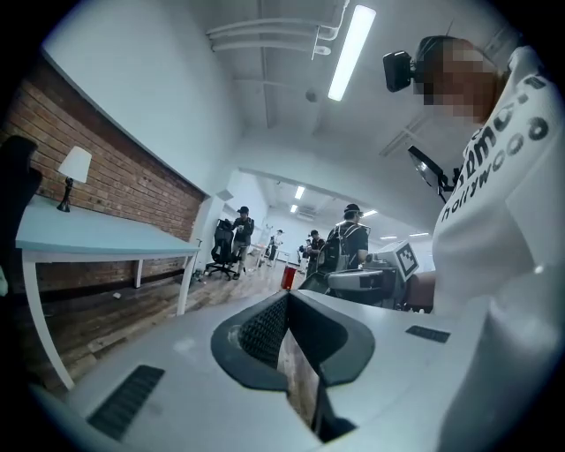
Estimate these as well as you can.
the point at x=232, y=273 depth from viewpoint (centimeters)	284.9
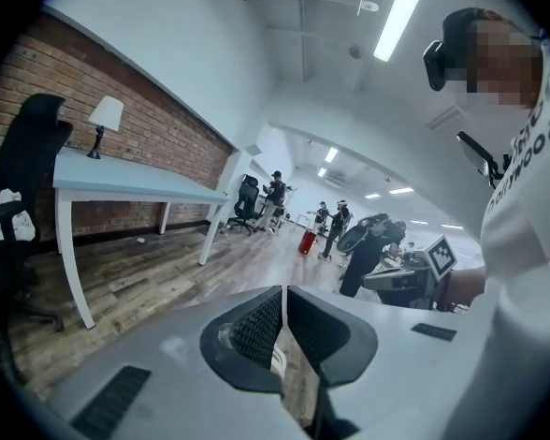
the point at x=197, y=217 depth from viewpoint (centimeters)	217.5
